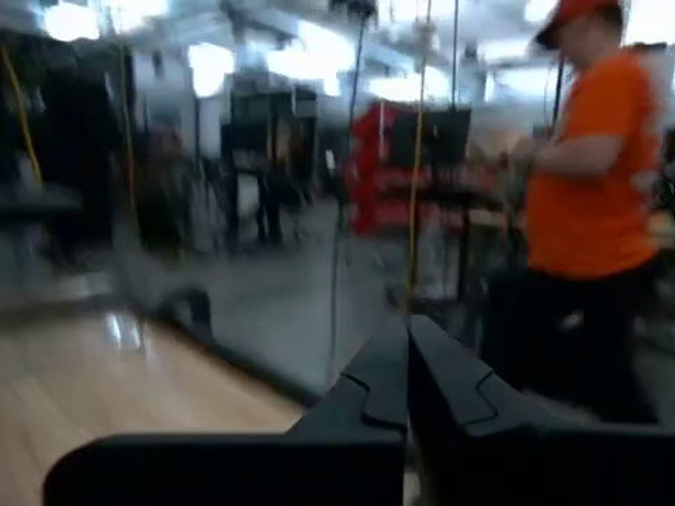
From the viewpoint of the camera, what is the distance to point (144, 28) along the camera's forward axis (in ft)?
13.609

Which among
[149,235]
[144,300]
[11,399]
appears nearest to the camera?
[11,399]

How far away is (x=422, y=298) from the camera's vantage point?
312.2 centimetres

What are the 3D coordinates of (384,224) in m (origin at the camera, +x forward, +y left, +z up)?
(4.297, -0.443, 0.269)

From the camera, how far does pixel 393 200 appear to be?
4240mm

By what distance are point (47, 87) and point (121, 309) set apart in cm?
323.8

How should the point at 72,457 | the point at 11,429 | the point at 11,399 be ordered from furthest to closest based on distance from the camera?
the point at 11,399 → the point at 11,429 → the point at 72,457

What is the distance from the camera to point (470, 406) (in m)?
0.063

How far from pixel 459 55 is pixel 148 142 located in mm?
3057

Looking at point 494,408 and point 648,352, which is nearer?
point 494,408

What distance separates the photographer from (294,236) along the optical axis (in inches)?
190.98

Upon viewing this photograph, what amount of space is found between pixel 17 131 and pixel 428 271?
3.077 metres

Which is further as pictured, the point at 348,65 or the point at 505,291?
the point at 348,65

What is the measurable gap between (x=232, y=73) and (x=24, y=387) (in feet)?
13.884

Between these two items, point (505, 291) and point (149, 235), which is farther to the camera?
point (149, 235)

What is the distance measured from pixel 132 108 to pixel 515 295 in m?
3.794

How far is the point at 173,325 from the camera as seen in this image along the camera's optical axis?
2.236 ft

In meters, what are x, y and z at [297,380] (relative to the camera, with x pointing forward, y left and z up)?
(0.519, 0.045, -0.144)

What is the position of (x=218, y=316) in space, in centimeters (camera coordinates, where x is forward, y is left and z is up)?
(304.7, 78.0, -42.2)

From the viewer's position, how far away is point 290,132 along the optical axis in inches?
178.79

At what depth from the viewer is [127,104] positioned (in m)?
4.300

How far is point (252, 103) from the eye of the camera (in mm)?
4433

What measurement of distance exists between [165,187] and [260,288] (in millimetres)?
1679
